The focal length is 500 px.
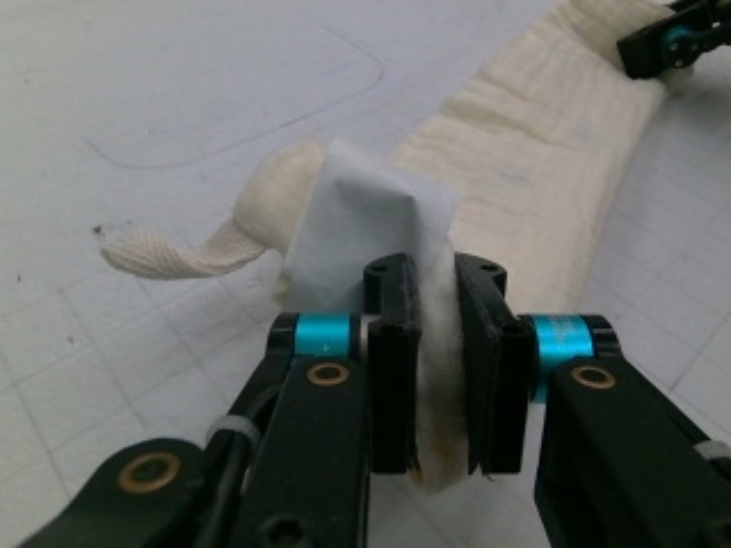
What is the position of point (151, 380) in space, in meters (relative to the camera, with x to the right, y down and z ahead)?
(-0.057, 0.029, 0.135)

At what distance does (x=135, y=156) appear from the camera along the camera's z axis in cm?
19.6

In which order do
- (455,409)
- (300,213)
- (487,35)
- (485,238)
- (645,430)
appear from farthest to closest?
(487,35)
(485,238)
(300,213)
(455,409)
(645,430)

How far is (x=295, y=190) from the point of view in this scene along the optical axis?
129 mm

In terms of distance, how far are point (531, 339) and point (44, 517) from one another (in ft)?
0.37

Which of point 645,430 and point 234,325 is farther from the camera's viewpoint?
point 234,325

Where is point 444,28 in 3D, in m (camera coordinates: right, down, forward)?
(0.047, -0.146, 0.292)

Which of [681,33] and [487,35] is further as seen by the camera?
[487,35]

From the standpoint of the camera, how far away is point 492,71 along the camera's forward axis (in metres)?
0.22

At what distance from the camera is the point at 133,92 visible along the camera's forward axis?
22.6cm

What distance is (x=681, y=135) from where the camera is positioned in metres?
0.23

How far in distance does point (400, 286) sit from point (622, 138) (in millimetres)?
174

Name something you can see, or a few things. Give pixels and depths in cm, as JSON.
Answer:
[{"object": "cloth", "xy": [535, 147], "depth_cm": 20.1}, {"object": "white label", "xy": [366, 224], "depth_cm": 11.6}]

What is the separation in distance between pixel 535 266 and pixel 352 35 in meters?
0.19

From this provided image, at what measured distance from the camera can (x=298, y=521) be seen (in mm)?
52

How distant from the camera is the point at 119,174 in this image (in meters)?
0.19

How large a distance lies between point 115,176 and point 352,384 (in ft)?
0.52

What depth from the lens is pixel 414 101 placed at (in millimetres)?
235
